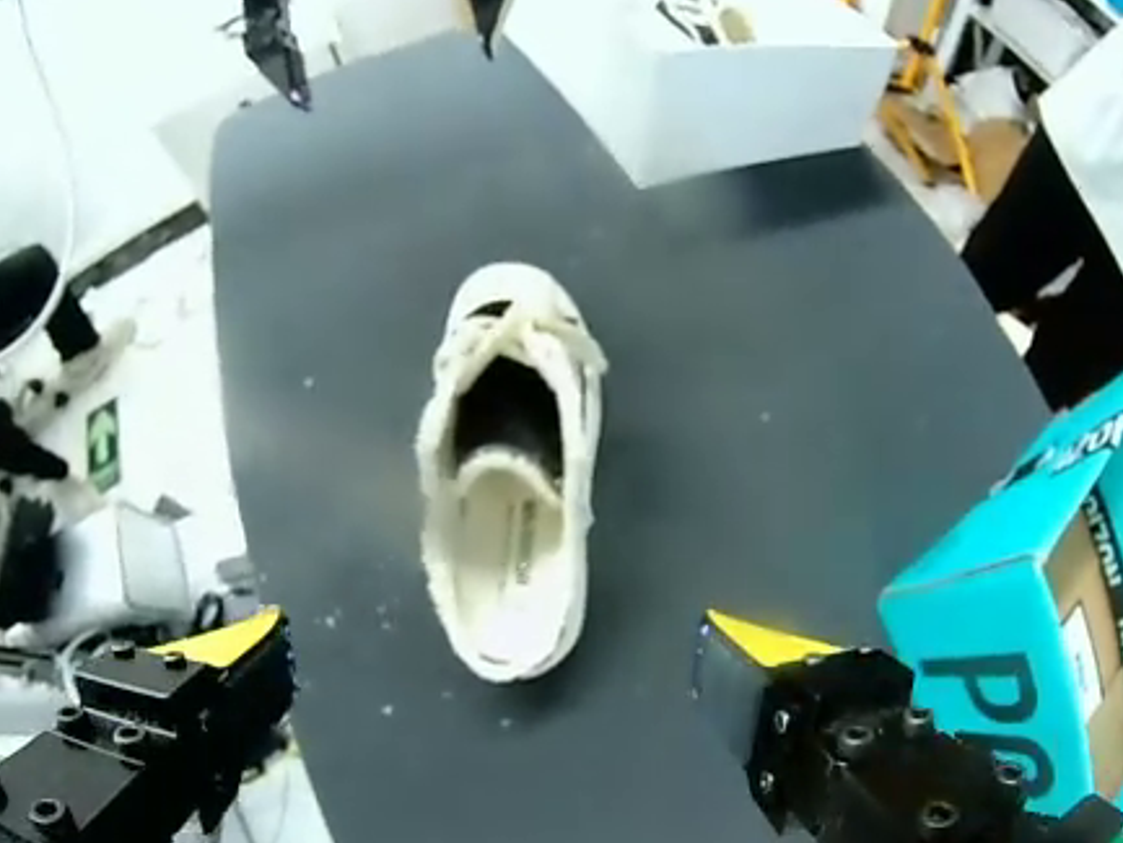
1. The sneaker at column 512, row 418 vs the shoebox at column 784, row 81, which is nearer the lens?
sneaker
